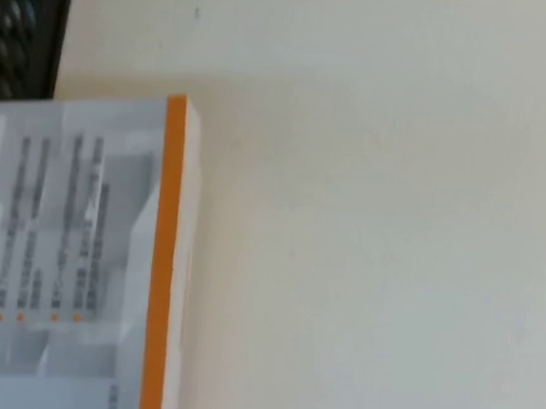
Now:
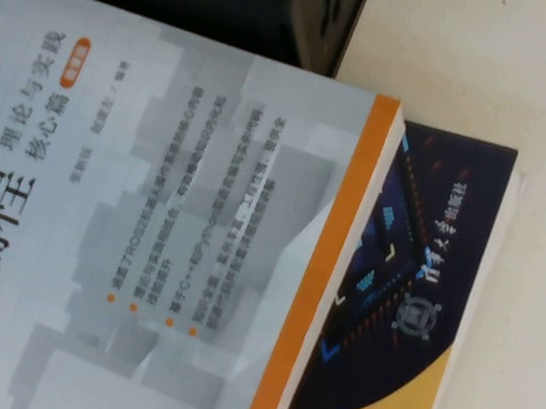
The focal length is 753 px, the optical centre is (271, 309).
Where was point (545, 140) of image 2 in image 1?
[225, 117]
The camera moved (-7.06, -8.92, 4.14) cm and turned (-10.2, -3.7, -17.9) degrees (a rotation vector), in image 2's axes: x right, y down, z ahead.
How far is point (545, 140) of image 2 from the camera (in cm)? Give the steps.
Match in image 1: (225, 117)
Lens distortion: small
With the camera's turn undone = (225, 117) rotated by (10.2, 3.7, 17.9) degrees = (359, -30)
Disparity in x = 359 − 545 = -186 px
Pixels from centre = 359 − 271 = 88 px
Depth = (focal length × move right − pixels from centre × move ahead) / disparity = (753 × (-7.06) − 88 × 4.14) / (-186) = (-5316.18 − 364.32) / (-186) = -5680.5 / (-186) = 30.5 cm
